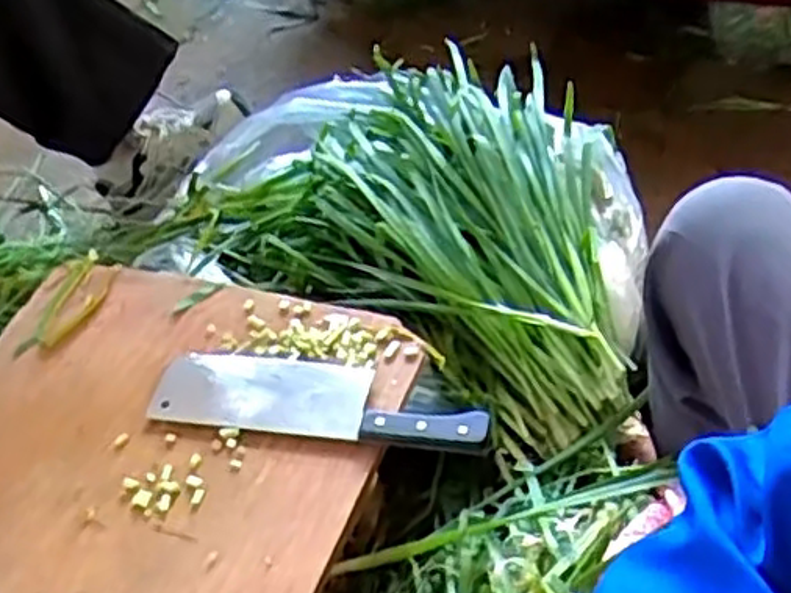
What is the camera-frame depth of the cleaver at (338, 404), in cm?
73.5
